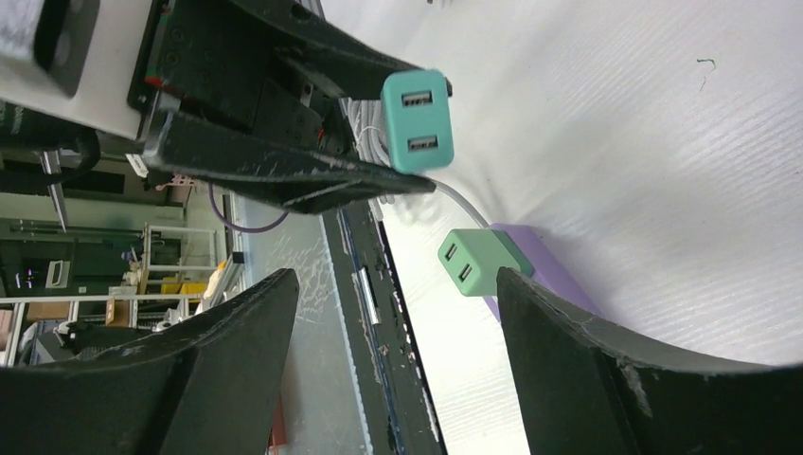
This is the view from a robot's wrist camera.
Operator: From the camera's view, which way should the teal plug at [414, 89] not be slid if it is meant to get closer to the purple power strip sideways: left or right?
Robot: left
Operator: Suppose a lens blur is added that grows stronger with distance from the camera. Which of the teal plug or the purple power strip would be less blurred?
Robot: the teal plug
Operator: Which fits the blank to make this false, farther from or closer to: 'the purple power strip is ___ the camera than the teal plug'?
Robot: closer to
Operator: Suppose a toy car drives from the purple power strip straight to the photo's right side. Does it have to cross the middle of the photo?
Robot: no
